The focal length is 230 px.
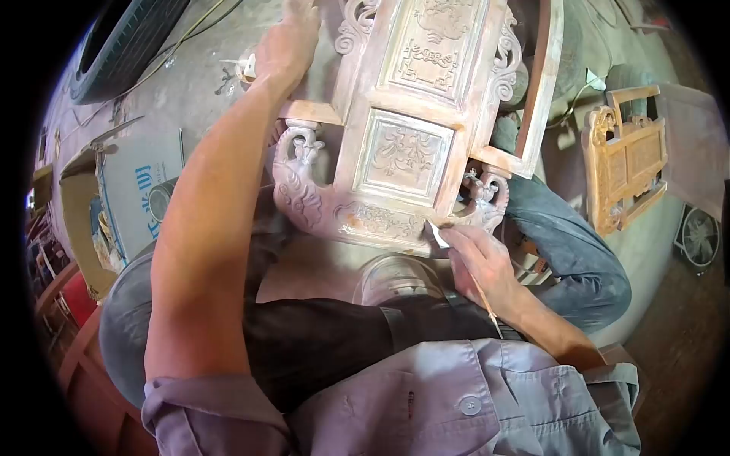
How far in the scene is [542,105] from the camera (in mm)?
267

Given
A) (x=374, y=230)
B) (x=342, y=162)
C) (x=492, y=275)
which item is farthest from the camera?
(x=374, y=230)

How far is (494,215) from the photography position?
34.4cm

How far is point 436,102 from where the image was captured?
27.6 cm

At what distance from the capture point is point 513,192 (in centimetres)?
41.4

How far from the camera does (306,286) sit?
2.042 feet

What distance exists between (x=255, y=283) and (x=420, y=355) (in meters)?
0.205

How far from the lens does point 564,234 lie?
1.131 feet

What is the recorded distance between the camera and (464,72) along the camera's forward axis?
254mm

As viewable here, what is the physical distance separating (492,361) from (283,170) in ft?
1.137

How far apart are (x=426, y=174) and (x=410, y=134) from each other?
0.061m

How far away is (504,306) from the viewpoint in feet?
0.896

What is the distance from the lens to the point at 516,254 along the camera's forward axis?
2.059 feet

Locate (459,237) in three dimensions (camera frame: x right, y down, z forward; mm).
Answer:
(93, 5, 280)

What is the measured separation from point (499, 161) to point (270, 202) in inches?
13.72

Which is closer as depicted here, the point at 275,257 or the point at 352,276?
the point at 275,257

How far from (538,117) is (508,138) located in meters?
0.141

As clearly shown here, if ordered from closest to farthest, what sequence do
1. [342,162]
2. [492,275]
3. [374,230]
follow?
1. [492,275]
2. [342,162]
3. [374,230]

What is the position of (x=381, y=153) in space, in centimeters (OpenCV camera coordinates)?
(-0.3, -10.8, 30.3)

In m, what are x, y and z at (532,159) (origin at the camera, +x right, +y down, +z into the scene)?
(0.239, -0.119, 0.307)

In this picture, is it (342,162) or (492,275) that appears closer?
(492,275)

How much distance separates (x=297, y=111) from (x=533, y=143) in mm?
353
